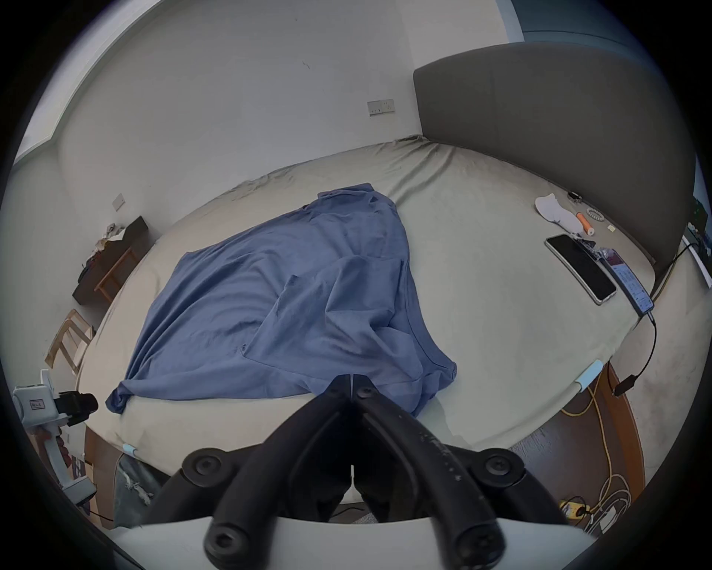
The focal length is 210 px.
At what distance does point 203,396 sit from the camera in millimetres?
209

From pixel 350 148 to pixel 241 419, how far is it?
4.808 feet

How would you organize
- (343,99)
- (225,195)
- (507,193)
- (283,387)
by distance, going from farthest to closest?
(225,195), (343,99), (507,193), (283,387)

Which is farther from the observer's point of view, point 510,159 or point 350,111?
point 350,111

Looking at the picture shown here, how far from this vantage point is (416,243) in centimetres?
34.1

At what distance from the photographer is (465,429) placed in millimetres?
142

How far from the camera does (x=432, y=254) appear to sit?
31.4 centimetres

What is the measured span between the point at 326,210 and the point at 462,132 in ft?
2.85

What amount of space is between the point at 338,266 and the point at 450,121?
109.8 cm

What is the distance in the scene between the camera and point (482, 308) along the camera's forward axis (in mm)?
226

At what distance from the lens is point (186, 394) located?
0.21 m

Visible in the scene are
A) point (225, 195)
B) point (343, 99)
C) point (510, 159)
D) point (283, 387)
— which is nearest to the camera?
point (283, 387)

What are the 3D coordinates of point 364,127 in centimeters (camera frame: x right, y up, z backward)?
(5.5, 102.1, -111.8)

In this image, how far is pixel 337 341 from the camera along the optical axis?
0.687ft

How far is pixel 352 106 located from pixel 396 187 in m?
0.99

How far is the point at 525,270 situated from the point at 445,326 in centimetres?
16.6

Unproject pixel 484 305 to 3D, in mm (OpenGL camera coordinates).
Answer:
(158, -24, -229)

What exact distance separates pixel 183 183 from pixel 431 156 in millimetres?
1606

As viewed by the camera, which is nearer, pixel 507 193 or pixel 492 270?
pixel 492 270

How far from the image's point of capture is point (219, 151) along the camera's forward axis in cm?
101.6

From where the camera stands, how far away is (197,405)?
202 mm

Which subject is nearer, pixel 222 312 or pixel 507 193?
pixel 222 312

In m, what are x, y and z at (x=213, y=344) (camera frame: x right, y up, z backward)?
(-0.223, -0.092, -0.272)
